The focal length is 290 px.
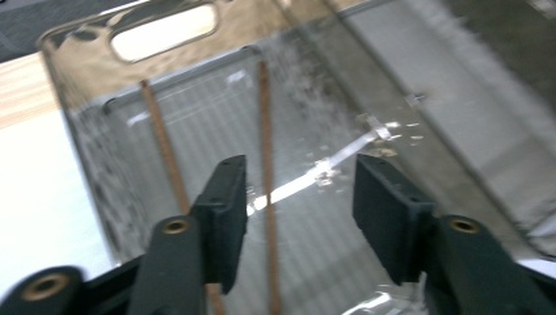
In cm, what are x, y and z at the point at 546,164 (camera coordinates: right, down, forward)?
(23.5, 0.6, 24.7)

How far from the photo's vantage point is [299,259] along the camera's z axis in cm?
20.3

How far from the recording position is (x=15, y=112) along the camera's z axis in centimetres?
24.5

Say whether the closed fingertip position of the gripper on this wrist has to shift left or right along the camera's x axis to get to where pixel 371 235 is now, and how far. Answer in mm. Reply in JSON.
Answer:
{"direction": "right", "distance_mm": 20}

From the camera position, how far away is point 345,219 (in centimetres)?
21.7

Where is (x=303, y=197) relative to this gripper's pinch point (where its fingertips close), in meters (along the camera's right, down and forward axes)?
(0.010, 0.023, 0.108)

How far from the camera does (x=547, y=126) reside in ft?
0.848

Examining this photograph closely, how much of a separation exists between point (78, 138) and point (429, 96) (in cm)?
28.2

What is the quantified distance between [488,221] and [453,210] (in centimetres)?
2.1

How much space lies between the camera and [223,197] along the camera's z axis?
7.6 cm

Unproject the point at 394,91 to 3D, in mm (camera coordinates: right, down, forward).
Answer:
(74, -43, 182)

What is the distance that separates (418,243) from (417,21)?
12.39 inches

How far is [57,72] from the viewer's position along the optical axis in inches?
7.03

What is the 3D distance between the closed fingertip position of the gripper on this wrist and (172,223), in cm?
5.7

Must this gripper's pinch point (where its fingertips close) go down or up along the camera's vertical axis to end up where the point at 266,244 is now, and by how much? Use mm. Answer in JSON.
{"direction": "down", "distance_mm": 55}

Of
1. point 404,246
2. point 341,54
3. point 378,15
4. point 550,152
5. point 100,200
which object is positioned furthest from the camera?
point 378,15

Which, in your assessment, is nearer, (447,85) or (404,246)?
(404,246)

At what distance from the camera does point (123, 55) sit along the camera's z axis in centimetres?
22.3

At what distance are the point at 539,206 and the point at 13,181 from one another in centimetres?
41.3

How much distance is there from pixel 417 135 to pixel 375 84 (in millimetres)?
44

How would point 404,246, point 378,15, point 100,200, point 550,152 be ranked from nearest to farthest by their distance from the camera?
1. point 404,246
2. point 100,200
3. point 550,152
4. point 378,15

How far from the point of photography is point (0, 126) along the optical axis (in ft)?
0.767

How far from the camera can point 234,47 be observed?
0.885 feet

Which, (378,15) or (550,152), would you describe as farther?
(378,15)

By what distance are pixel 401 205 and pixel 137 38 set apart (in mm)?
227

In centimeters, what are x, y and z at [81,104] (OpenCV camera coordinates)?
(-13.4, -3.7, 19.3)
